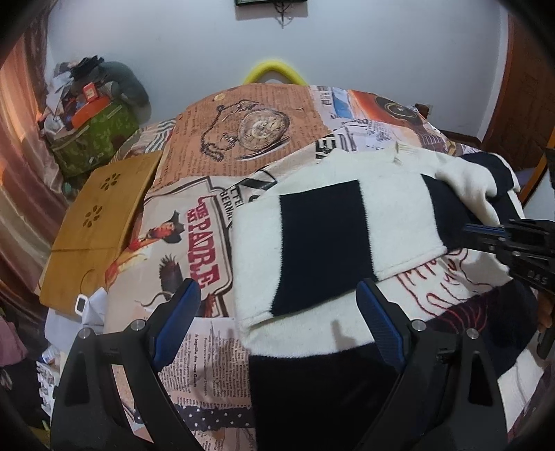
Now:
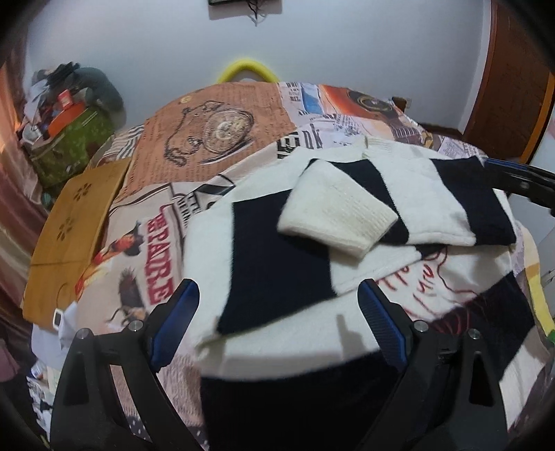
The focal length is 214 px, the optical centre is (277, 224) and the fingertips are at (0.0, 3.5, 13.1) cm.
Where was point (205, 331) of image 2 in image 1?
[257, 313]
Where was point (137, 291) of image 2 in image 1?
[179, 276]
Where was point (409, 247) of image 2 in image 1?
[438, 242]
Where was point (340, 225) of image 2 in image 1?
[381, 219]
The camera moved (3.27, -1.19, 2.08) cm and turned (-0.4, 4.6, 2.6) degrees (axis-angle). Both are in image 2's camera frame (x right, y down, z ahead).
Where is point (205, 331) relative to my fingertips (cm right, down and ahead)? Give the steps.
Same point in image 1: (257, 313)
Lens distortion: too large to triangulate
Depth ≈ 15.6 cm
Right of the camera ≈ -6.1 cm
Down from the camera ≈ 9.0 cm
From the fingertips = (right, down, depth) - fingertips = (-6.1, 9.0, 15.6) - (0.0, 3.5, 13.1) = (-6.1, 5.5, 2.5) cm
Between the fingers? no
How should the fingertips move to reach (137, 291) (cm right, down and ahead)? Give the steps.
Same point in image 1: (179, 276)
Lens distortion: too large to triangulate
Depth ≈ 20.8 cm
Right of the camera ≈ -17.0 cm
Down from the camera ≈ 8.1 cm
From the fingertips = (right, down, depth) - fingertips = (-17.0, 8.1, 20.8) - (0.0, 3.5, 13.1) = (-17.0, 4.6, 7.7) cm
Between the fingers? no
